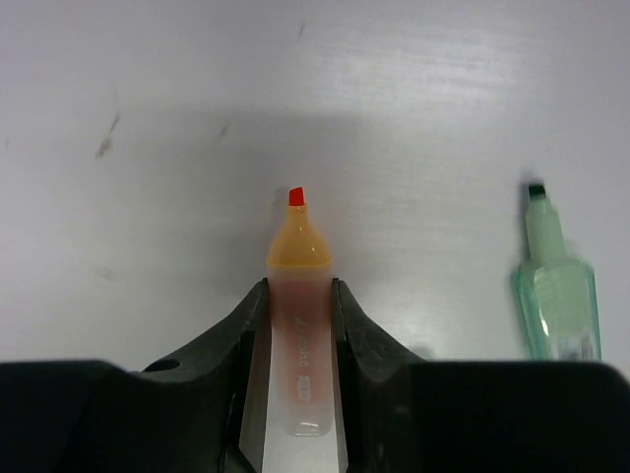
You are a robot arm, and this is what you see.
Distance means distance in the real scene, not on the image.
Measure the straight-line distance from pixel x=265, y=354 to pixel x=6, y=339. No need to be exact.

15 cm

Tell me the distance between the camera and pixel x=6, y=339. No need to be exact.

17 cm

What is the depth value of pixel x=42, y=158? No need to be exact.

15 cm

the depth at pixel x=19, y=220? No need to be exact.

15 cm

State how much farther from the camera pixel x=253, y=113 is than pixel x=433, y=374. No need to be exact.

11 cm

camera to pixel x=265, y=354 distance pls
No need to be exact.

10 cm

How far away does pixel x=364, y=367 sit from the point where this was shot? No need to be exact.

7 cm

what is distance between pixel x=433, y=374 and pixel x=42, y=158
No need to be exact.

17 cm

